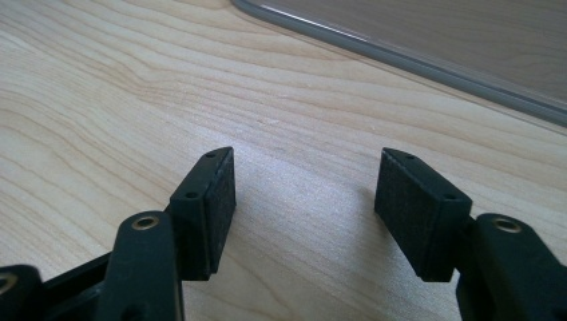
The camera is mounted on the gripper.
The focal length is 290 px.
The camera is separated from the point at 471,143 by 12.0 centimeters.
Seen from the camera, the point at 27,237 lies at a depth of 10.1 centimeters.
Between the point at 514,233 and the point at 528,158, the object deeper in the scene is the point at 528,158.
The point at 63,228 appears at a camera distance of 10.3 centimeters.
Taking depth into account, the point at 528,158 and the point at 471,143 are 2.2 centimeters apart.
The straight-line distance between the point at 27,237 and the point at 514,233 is 14.5 centimeters.
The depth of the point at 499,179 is 11.2 centimeters.
